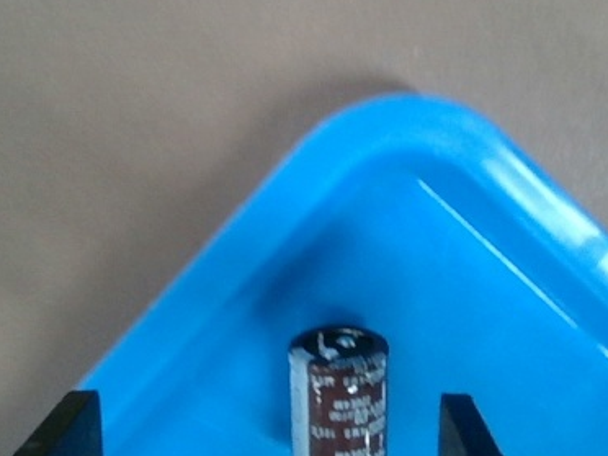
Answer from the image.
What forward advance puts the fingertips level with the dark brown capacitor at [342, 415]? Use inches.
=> 0.5
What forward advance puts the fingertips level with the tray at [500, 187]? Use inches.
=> 0.2
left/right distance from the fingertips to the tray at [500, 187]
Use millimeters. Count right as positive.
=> 60
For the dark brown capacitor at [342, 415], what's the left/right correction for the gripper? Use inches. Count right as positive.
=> 0.8
